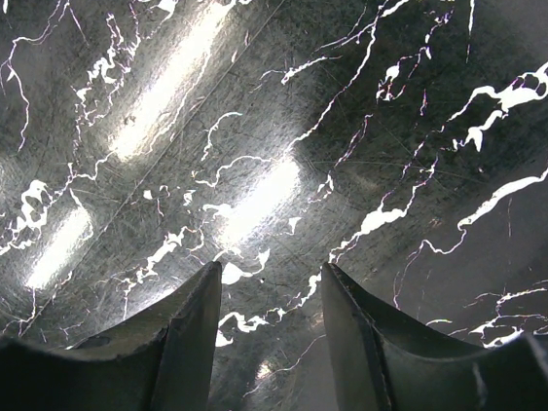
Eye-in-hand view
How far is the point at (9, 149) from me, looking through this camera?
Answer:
10.9 in
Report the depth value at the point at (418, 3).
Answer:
7.6 in
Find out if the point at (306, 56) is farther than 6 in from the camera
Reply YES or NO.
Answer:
YES
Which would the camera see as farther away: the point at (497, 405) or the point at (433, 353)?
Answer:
the point at (433, 353)
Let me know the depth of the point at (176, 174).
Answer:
10.0 in
